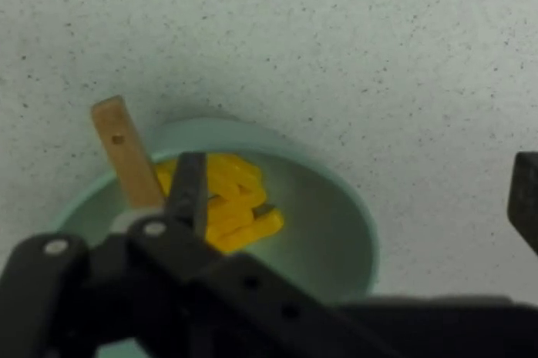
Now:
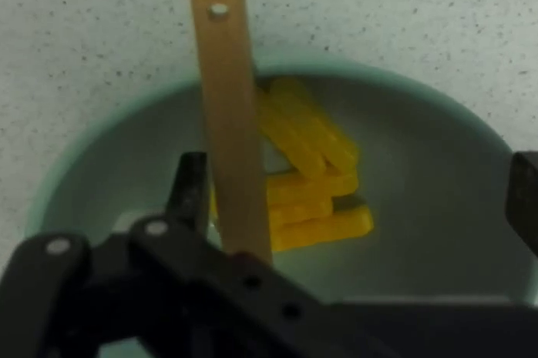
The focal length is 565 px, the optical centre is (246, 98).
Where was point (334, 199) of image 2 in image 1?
[252, 209]
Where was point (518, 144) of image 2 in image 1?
[378, 139]
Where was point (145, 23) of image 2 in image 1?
[84, 117]
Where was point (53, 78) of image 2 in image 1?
[25, 170]
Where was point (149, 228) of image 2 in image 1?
on the gripper
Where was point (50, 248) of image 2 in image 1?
on the gripper
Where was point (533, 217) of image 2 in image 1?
on the gripper
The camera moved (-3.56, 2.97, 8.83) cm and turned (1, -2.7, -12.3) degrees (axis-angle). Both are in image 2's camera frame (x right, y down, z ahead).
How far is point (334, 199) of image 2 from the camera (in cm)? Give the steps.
Match in image 1: (252, 209)
Lens distortion: small
Without the rotation = (252, 209) rotated by (-1, 2.7, 12.3) degrees = (254, 221)
Disparity in x = 254 − 334 = -80 px
Pixels from centre = 254 − 246 = 8 px
Depth = (focal length × move right − pixels from centre × move ahead) / disparity = (565 × (-3.56) − 8 × 8.83) / (-80) = (-2011.4 − 70.64) / (-80) = -2082.04 / (-80) = 26.0 cm
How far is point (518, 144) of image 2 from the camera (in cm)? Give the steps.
Match in image 1: (378, 139)
Lens distortion: small
Without the rotation = (378, 139) rotated by (-1, 2.7, 12.3) degrees = (393, 180)
Disparity in x = 393 − 518 = -125 px
Pixels from centre = 393 − 246 = 147 px
Depth = (focal length × move right − pixels from centre × move ahead) / disparity = (565 × (-3.56) − 147 × 8.83) / (-125) = (-2011.4 − 1298.01) / (-125) = -3309.41 / (-125) = 26.5 cm
